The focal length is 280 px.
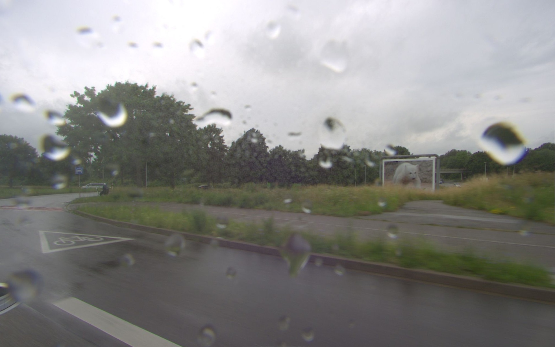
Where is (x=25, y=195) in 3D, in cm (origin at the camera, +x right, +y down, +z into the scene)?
(-2642, 163, 2965)

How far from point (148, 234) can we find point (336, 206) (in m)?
7.88

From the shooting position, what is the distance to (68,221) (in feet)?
37.6

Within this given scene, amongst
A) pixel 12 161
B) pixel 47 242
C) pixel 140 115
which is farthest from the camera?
pixel 12 161

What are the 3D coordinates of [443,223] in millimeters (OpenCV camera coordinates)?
(5014, 1302, 8582)

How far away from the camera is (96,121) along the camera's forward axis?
94.4ft

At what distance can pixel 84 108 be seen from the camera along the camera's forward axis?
90.2 feet

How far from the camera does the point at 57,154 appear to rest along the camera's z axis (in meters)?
65.7

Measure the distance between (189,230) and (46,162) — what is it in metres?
79.7

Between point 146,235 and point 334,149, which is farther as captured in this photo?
point 334,149

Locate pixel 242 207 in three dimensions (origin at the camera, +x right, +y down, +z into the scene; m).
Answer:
(-1.74, 1.33, 13.84)

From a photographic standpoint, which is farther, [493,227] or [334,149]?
[334,149]

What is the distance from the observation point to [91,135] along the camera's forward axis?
1060 inches

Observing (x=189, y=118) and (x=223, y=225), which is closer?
(x=223, y=225)

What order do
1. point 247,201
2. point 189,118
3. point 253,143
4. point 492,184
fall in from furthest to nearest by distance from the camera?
point 253,143 → point 189,118 → point 492,184 → point 247,201

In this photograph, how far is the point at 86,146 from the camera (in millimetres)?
28437

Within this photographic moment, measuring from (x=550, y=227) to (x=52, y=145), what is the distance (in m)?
84.2

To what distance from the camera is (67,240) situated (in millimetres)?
7380

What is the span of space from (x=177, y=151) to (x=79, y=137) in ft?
33.2

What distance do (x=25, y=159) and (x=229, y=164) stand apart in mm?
48896

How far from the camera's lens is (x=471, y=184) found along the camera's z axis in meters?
16.1

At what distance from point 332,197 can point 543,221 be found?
756 centimetres

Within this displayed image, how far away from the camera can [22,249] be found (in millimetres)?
6240
